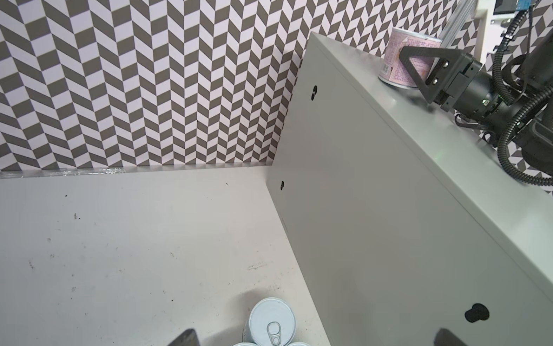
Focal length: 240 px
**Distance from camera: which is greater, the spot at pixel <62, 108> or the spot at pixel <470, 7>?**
That's the spot at pixel <470, 7>.

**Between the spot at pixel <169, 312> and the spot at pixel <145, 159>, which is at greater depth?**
The spot at pixel <145, 159>.

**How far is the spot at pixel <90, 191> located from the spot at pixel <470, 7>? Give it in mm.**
Straight line: 1036 mm.

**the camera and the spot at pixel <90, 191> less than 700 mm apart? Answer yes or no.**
yes

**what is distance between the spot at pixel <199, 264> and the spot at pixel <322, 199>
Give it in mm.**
About 259 mm.

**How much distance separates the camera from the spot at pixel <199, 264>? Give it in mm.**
448 mm from the camera.

